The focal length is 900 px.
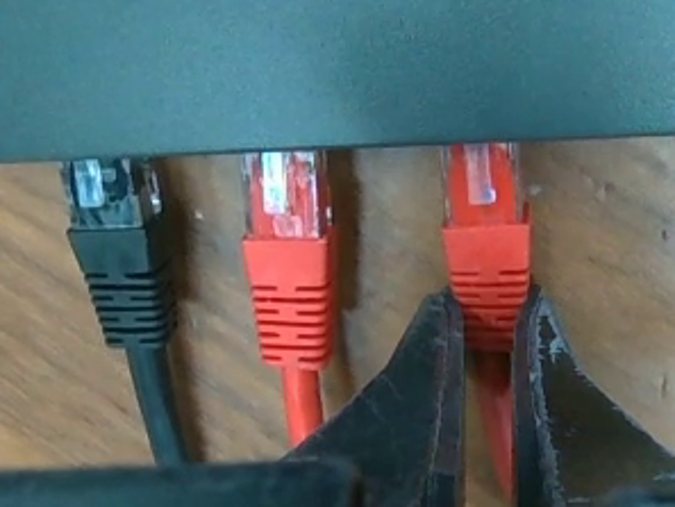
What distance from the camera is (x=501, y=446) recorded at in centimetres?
15.6

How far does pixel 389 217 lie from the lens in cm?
15.1

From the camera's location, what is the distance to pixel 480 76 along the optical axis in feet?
0.366

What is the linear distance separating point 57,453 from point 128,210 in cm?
6.2

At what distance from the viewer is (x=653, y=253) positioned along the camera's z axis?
0.142m

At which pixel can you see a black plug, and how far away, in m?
[119, 239], 0.148 m

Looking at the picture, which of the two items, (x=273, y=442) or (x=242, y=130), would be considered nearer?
(x=242, y=130)

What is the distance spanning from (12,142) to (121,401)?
6.3cm

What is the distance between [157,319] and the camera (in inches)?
6.05

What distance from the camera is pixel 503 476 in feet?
0.528

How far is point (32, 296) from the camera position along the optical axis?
0.172 m

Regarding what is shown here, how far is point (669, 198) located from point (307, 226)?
5.8 centimetres

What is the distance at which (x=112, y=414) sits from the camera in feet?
0.580

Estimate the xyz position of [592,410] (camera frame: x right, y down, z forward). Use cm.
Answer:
(2.7, 1.7, 9.5)

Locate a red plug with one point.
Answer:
(485, 239)

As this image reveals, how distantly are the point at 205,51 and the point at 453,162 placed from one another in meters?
0.038

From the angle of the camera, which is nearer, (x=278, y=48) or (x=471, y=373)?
(x=278, y=48)

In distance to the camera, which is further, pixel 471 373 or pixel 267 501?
pixel 471 373

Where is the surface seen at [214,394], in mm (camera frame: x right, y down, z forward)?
(-22, 25, 170)
